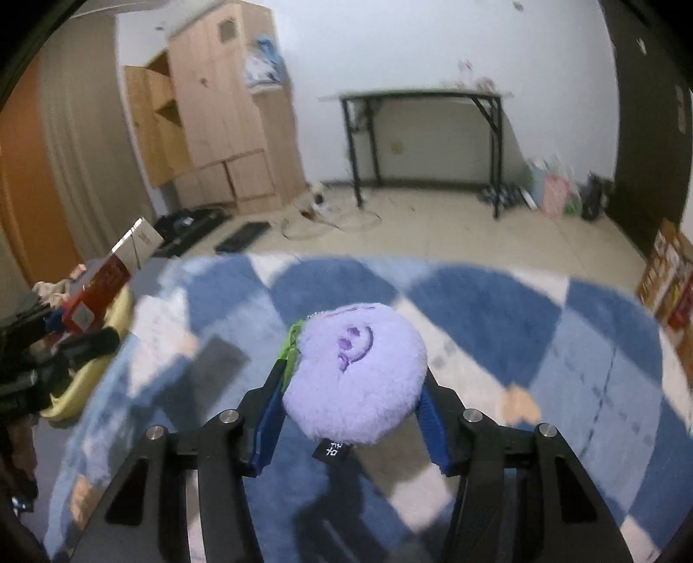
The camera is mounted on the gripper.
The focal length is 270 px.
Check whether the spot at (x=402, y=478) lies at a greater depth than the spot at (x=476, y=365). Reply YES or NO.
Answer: NO
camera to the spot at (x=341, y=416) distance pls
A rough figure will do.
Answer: I'd say 8 centimeters.
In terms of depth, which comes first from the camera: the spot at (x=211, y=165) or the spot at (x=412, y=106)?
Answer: The spot at (x=412, y=106) is closer to the camera.
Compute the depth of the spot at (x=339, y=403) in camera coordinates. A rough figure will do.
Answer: The camera is 9 centimeters from the spot at (x=339, y=403).
